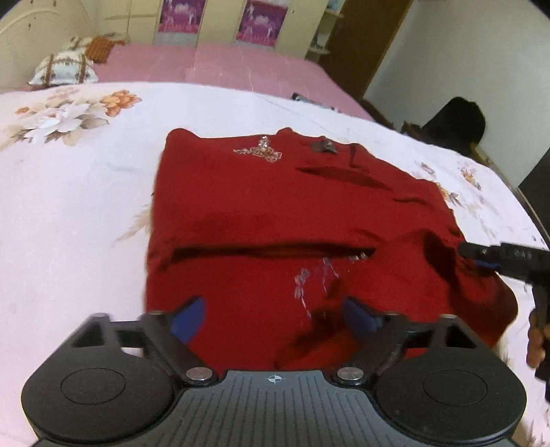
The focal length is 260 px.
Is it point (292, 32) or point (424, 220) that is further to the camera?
point (292, 32)

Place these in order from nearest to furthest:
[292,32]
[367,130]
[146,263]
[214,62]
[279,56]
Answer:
[146,263] → [367,130] → [214,62] → [279,56] → [292,32]

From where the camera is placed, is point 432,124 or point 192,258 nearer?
point 192,258

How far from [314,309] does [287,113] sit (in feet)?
1.108

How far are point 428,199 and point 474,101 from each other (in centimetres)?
239.4

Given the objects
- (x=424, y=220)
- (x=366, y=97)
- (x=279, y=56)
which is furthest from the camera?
(x=366, y=97)

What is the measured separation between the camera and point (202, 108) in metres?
0.339

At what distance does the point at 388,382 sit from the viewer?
0.055 metres

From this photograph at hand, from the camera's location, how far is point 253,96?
1.350ft

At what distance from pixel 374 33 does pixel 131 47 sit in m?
2.632

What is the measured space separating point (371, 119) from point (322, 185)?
114.0 cm

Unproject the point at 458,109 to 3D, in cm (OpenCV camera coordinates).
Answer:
(167.3, -117.3, 168.3)

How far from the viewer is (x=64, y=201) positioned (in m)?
0.183

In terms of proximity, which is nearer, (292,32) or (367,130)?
(367,130)

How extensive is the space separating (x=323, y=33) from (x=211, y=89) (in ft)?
9.071

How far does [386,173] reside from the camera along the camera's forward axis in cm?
33.9

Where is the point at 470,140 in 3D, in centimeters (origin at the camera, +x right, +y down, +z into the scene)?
(168.8, -84.8, 163.2)

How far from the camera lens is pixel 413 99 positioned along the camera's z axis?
2314mm

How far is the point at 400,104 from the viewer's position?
8.287ft

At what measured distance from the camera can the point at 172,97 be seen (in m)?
0.339

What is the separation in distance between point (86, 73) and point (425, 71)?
3.064 meters

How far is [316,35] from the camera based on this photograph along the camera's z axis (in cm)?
216.9

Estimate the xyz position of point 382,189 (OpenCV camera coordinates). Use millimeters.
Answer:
(137, -63, 305)
